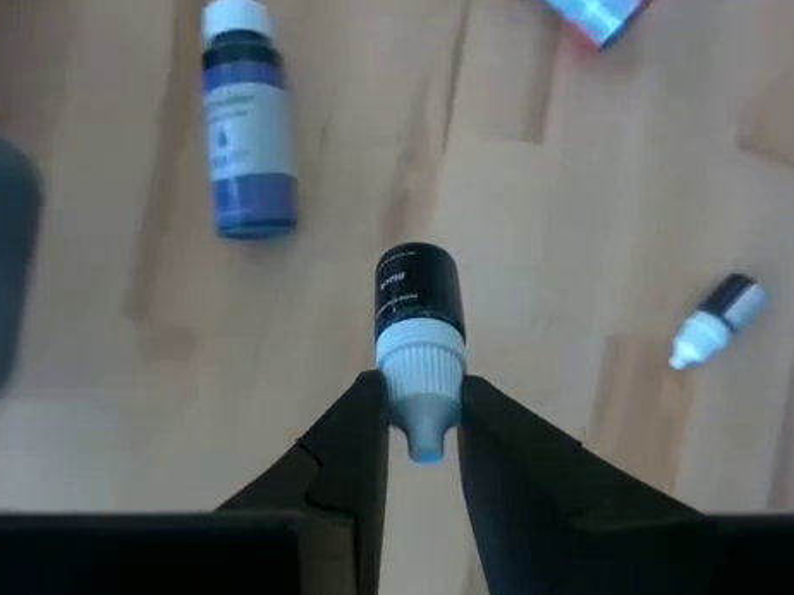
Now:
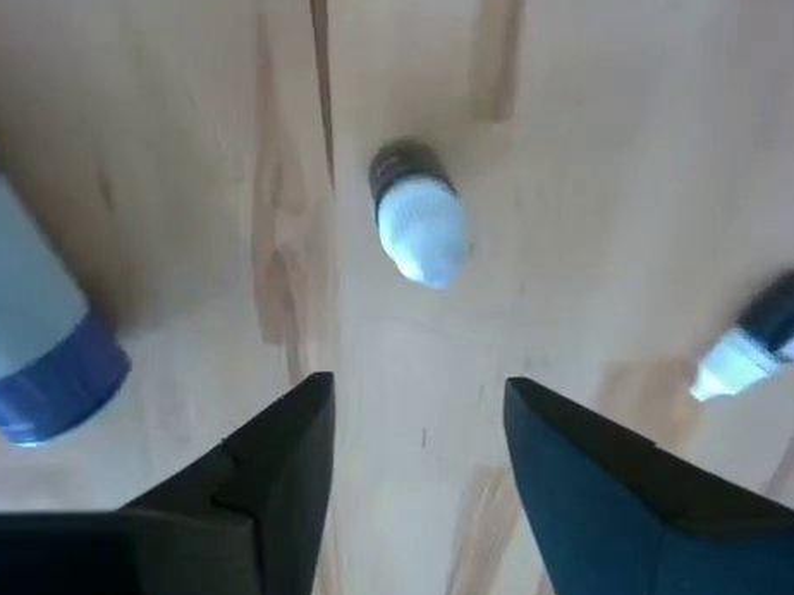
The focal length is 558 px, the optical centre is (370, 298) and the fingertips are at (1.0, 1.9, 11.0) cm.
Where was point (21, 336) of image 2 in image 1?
[264, 162]
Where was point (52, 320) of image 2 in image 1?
[281, 161]
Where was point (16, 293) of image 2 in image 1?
[271, 142]
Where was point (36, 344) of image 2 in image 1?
[269, 170]
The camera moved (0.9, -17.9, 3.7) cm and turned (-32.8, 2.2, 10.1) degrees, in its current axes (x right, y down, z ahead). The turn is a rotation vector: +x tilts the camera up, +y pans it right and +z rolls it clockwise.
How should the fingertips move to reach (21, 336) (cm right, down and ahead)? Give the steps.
In image 1: (264, 162)
Lens distortion: small
Without the rotation = (264, 162) rotated by (32.8, -2.2, -10.1) degrees = (127, -254)
Disparity in y = -254 - 336 = -590 px
Pixels from centre = -254 - 298 = -552 px
Depth = (focal length × move down - pixels from centre × move ahead) / disparity = (558 × (-17.9) - (-552) × 3.7) / (-590) = (-9988.2 - (-2042.4)) / (-590) = -7945.8 / (-590) = 13.5 cm
Right of the camera = (x - centre x) × depth / focal length = (21 - 370) × 13.5 / 558 = -8.4 cm
Down from the camera = (y - centre y) × depth / focal length = (336 - 298) × 13.5 / 558 = 0.9 cm
From the fingertips = (right, down, depth) - fingertips = (-8.4, 0.9, 13.5) - (1.0, 1.9, 11.0) = (-9.4, -1.0, 2.5) cm
Between the fingers? no
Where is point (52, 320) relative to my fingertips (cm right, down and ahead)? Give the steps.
In image 1: (281, 161)
Lens distortion: small
Without the rotation = (281, 161) rotated by (32.8, -2.2, -10.1) degrees = (150, -261)
Disparity in y = -261 - 320 = -581 px
Pixels from centre = -261 - 298 = -559 px
Depth = (focal length × move down - pixels from centre × move ahead) / disparity = (558 × (-17.9) - (-559) × 3.7) / (-581) = (-9988.2 - (-2068.3)) / (-581) = -7919.9 / (-581) = 13.6 cm
Right of the camera = (x - centre x) × depth / focal length = (52 - 370) × 13.6 / 558 = -7.8 cm
Down from the camera = (y - centre y) × depth / focal length = (320 - 298) × 13.6 / 558 = 0.5 cm
From the fingertips = (right, down, depth) - fingertips = (-7.8, 0.5, 13.6) - (1.0, 1.9, 11.0) = (-8.8, -1.4, 2.6) cm
Between the fingers? no
